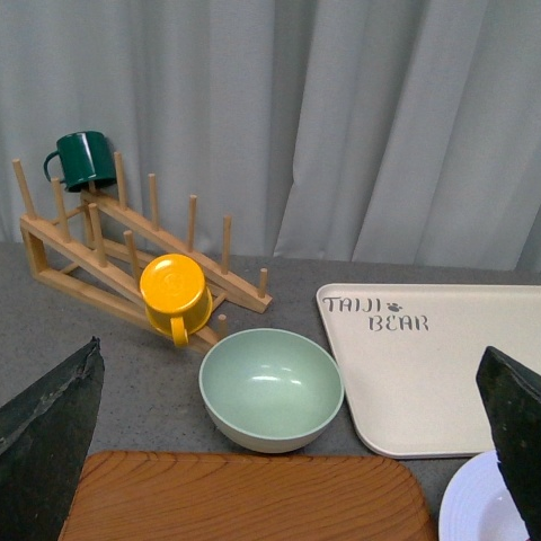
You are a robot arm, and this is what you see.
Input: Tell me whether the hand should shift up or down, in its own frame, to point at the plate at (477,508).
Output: Down.
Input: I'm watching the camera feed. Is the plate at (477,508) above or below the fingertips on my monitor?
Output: Below.
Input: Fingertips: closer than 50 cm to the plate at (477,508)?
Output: Yes.
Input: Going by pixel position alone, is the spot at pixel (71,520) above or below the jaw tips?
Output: Below.
